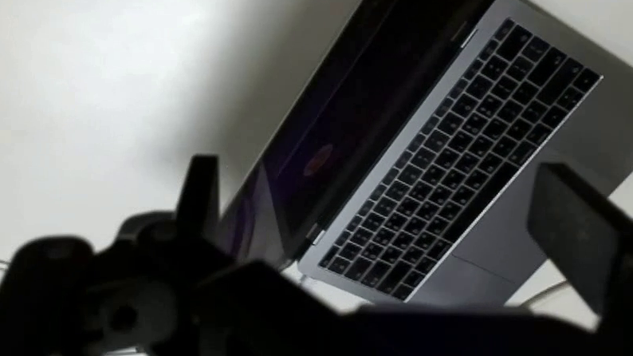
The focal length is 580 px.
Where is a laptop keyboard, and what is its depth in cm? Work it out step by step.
Pixel: (523, 85)
Endpoints: (363, 283), (553, 48)
Apparent size = sqrt((553 - 363)^2 + (283 - 48)^2) = 302 px
Actual size: about 27.9 cm
Distance from the camera = focal length * actual size / apparent size = 580 * 27.9 / 302 = 53.6 cm
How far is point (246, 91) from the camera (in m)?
0.490
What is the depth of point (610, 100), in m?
0.498
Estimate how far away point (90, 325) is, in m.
0.110
